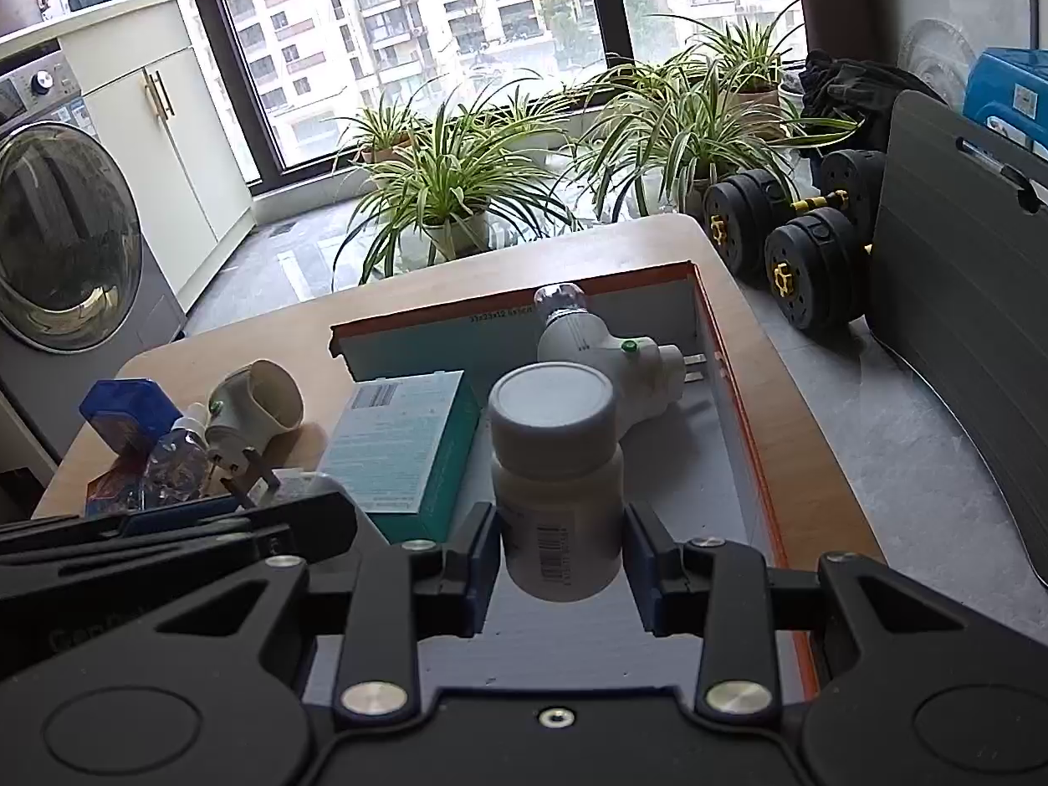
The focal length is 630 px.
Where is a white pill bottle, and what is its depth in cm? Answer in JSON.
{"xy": [554, 418], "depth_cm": 11.8}
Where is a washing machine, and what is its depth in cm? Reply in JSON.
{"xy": [76, 274], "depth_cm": 99.5}
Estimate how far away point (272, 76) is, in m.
1.699
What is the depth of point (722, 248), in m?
1.058
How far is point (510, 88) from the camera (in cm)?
175.9
